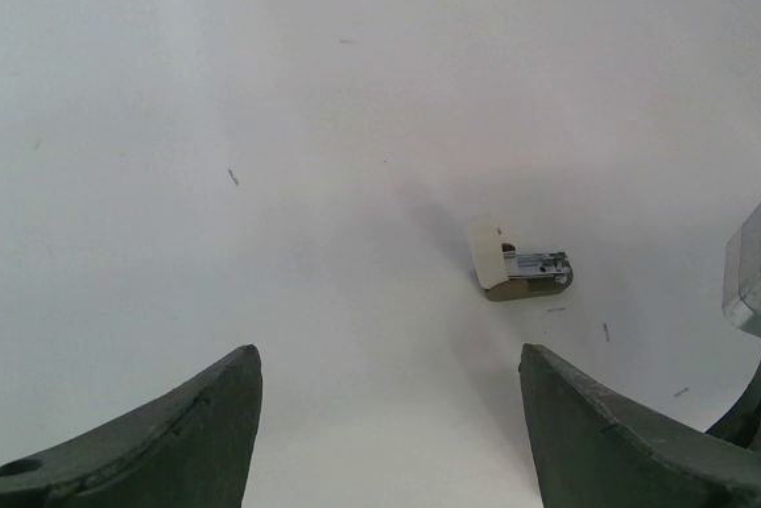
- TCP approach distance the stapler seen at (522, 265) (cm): 15.0
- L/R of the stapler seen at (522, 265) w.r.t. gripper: right
